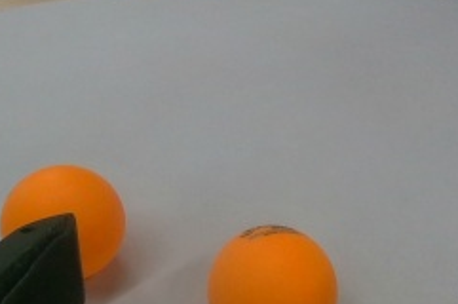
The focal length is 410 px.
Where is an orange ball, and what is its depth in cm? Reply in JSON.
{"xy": [272, 278], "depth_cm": 11.4}
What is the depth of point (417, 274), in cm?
16.5
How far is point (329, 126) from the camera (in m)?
0.236
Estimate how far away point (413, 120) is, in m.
0.247
